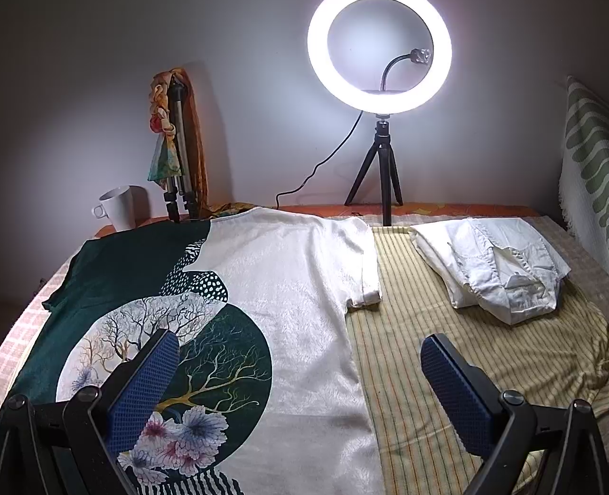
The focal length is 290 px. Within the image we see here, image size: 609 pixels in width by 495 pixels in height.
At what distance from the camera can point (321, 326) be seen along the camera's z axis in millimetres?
339

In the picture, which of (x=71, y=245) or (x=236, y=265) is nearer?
(x=236, y=265)

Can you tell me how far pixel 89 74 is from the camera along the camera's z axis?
46.0 cm

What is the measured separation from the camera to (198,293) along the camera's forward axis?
1.309ft

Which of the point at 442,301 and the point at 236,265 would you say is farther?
the point at 236,265

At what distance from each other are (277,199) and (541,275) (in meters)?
0.553

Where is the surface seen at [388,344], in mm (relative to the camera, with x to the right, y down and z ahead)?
(96, 111, 312)

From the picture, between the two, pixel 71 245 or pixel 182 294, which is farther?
pixel 71 245

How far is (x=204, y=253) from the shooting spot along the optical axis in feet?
1.607

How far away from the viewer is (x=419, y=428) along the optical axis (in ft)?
0.723

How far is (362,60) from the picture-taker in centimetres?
47.9

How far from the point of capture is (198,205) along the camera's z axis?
60.0cm

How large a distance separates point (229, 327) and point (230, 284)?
8.9 cm

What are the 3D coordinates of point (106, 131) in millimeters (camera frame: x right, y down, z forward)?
(-472, -281, 542)

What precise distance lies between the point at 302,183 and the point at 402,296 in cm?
35.8

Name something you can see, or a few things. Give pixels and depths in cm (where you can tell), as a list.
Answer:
- mug (121, 207): 57.6 cm
- ring light (379, 43)
- striped cloth (498, 350): 28.1 cm
- shirt (287, 312): 36.5 cm

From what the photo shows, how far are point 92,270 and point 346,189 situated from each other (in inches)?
22.19

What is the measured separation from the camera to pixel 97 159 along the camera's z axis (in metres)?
0.577
